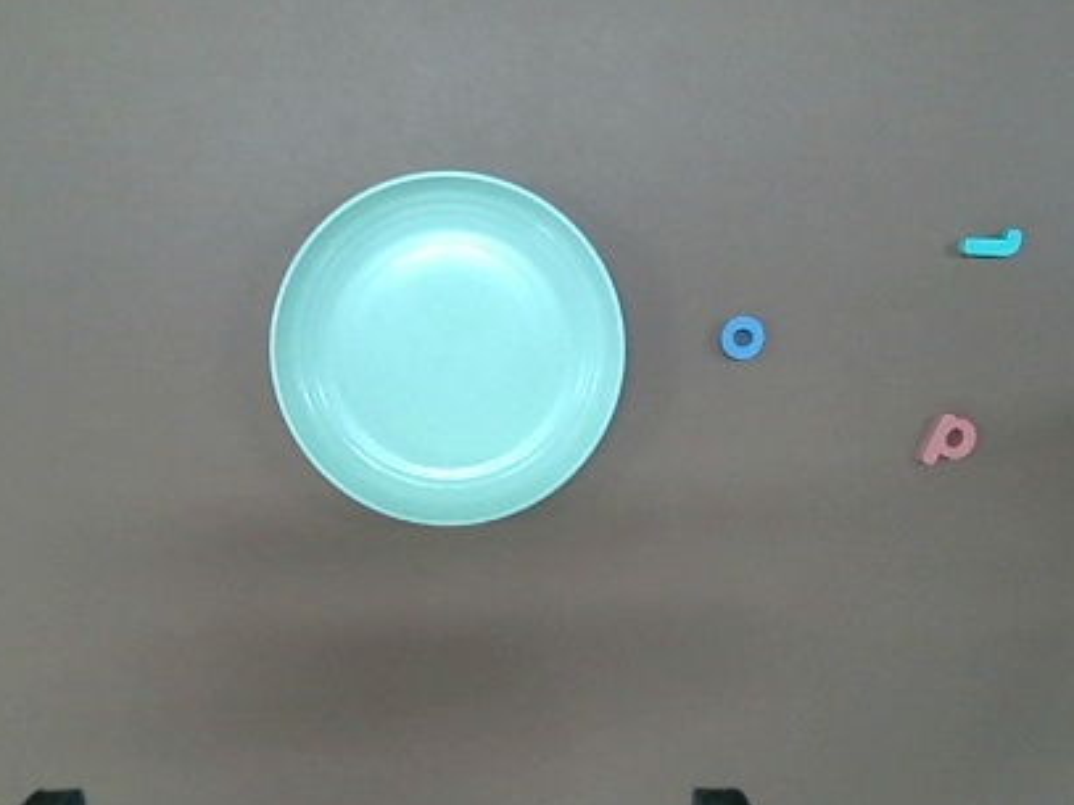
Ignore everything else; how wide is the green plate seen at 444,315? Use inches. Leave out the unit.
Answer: 7.7
